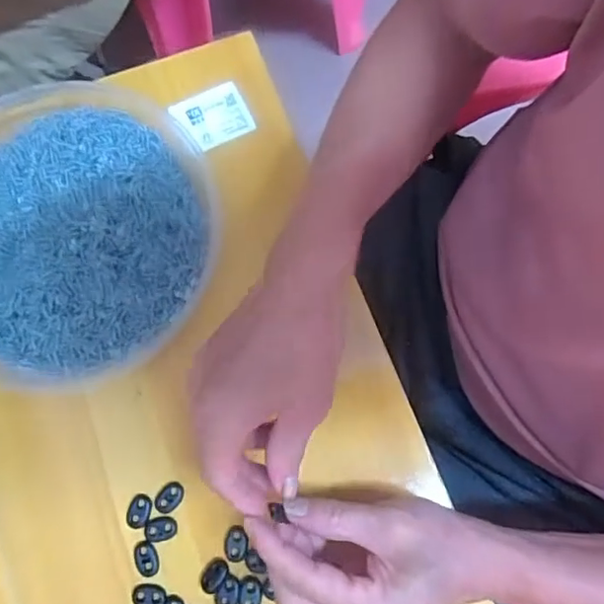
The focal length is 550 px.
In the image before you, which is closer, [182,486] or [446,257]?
[182,486]

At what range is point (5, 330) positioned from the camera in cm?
38.0

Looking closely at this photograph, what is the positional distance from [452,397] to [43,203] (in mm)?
355

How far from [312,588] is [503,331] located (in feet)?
0.68

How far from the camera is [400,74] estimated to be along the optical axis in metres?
0.35

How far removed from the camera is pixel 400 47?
354 mm

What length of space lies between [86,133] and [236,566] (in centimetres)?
33.0

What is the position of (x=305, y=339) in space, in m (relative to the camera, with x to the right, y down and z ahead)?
(0.001, 0.021, 0.302)

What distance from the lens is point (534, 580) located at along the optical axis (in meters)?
0.33

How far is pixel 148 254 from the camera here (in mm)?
395

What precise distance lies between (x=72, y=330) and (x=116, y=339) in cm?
3.2

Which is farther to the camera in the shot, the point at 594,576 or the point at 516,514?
the point at 516,514

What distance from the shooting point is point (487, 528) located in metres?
0.34

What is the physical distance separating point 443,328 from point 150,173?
27.2 cm

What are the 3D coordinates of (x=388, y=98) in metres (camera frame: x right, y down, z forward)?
(0.051, -0.123, 0.342)

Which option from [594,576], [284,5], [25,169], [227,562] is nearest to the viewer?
[594,576]

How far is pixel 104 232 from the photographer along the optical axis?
1.278 ft

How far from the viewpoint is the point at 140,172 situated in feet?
1.32

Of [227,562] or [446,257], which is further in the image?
[446,257]

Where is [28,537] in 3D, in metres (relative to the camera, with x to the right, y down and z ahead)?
(-0.192, 0.165, 0.372)

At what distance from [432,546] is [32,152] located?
0.39 m

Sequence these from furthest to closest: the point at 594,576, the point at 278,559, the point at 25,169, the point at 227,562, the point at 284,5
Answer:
the point at 284,5
the point at 25,169
the point at 227,562
the point at 594,576
the point at 278,559

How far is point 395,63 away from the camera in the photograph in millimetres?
351
